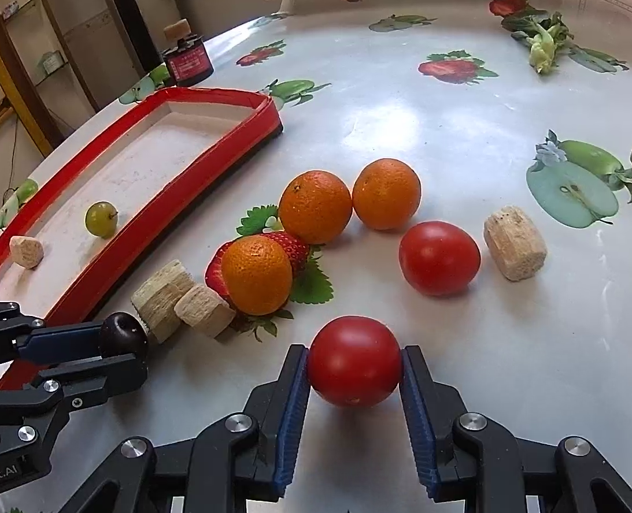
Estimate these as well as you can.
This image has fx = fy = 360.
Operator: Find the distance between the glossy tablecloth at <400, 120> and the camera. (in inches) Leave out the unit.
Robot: 9.3
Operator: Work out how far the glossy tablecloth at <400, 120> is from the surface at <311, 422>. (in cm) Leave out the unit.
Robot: 20.5
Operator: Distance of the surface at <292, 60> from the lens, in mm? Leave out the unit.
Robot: 372
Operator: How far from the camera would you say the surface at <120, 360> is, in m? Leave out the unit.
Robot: 0.135
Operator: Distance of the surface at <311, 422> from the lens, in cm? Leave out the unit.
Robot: 12.7
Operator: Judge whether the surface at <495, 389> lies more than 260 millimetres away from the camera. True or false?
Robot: false
